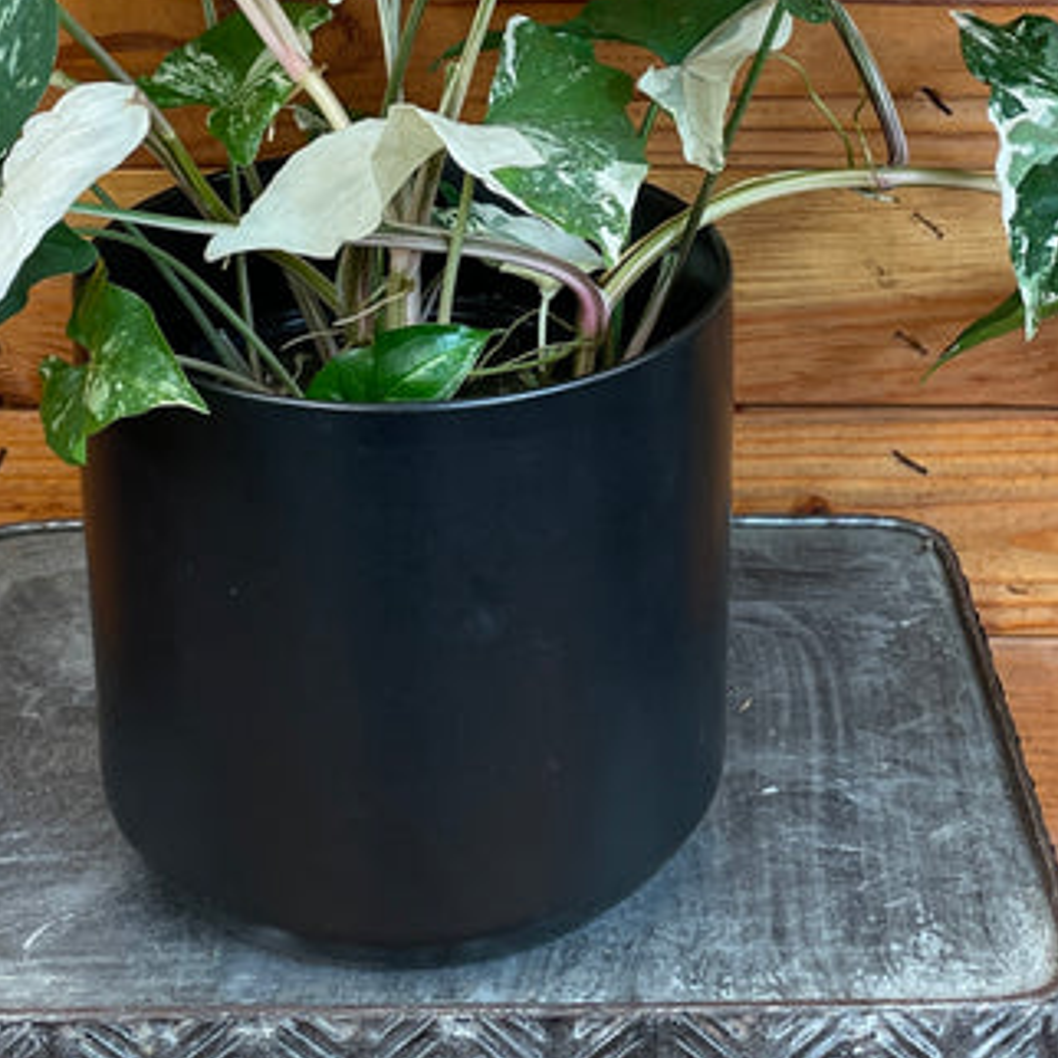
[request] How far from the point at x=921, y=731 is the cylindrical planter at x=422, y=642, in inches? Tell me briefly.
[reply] Around 8.9 inches.
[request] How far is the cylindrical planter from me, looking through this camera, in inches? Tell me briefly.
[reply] 33.3 inches, roughly.
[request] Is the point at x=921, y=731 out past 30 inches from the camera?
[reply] Yes
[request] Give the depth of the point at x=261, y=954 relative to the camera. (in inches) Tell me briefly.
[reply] Maybe 35.6 inches.
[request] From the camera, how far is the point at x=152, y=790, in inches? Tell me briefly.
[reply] Maybe 35.1 inches.
